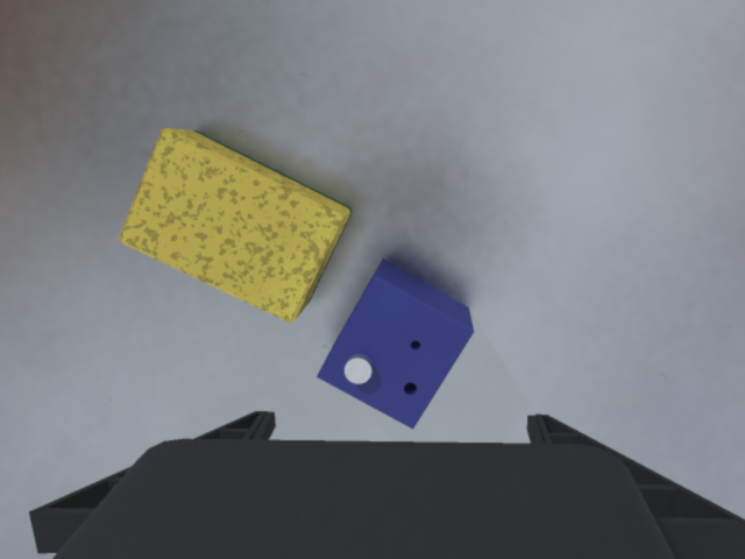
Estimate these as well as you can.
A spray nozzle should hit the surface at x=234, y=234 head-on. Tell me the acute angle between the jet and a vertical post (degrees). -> 0
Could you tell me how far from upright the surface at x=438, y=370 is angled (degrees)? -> 90
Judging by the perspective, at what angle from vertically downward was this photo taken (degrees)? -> 14
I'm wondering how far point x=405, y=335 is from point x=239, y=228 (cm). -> 10
